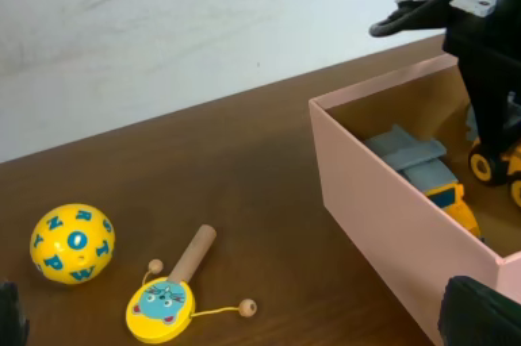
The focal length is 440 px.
Input: What's the length of the vector from the wooden handle located at 195,253 to the one-eyed yellow ball located at 75,233? Give it in cm.
Output: 9.3cm
Input: What is the distance between the camera and the wooden handle? Give it in cm.
Output: 34.6cm
Input: Check whether the width of the one-eyed yellow ball located at 75,233 is under 2.7cm.
Output: no
